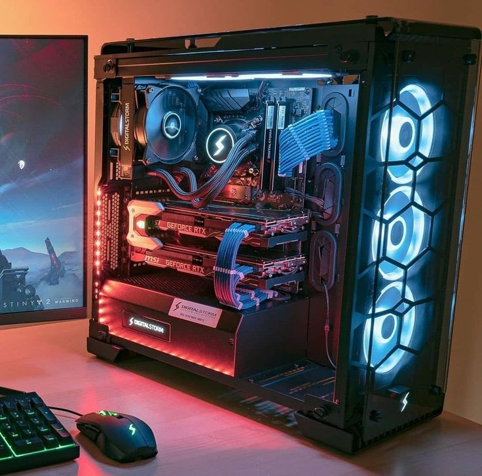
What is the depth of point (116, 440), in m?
1.010
